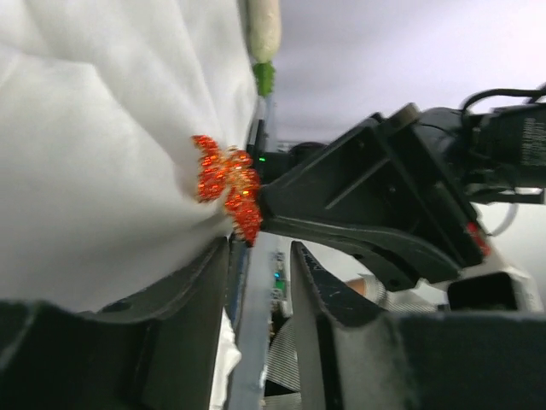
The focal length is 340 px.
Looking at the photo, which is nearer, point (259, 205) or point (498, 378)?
point (498, 378)

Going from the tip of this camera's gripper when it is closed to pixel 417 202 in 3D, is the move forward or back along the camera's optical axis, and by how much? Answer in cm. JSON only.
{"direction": "forward", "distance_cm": 3.2}

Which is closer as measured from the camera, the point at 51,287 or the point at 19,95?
the point at 19,95

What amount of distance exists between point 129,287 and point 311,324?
178 millimetres

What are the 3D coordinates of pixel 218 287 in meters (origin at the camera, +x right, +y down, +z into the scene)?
(-0.021, 0.031, 0.130)

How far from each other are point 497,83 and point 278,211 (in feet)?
2.774

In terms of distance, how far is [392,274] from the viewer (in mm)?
202

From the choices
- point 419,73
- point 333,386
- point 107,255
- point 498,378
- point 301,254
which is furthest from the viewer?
point 419,73

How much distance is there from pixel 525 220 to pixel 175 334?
1.367m

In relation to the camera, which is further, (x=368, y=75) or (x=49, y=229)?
(x=368, y=75)

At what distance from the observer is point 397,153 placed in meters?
0.185

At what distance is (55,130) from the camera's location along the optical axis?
15.0 cm

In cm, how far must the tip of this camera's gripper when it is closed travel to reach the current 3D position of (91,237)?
9.6

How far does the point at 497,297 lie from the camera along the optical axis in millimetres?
196

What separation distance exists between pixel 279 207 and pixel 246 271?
1.513ft

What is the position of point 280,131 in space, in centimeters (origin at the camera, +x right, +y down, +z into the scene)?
(2.4, -21.8, 95.9)

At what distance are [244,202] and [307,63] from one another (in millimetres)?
719

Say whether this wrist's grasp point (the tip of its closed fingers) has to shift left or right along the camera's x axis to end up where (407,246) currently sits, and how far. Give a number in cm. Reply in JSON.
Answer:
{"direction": "right", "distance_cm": 7.8}

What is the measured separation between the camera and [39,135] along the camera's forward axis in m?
0.143

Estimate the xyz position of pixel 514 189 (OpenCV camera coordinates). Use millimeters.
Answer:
(166, -12, 226)

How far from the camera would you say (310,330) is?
0.263ft

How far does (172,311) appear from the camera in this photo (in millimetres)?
73

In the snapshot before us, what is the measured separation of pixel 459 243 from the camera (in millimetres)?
183

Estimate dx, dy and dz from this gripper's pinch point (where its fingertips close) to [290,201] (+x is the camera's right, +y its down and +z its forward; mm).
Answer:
(14, -20, 2)

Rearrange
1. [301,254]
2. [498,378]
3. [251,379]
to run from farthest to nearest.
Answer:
[251,379] → [301,254] → [498,378]

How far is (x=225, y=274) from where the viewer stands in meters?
0.149

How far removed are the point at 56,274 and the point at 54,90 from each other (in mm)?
87
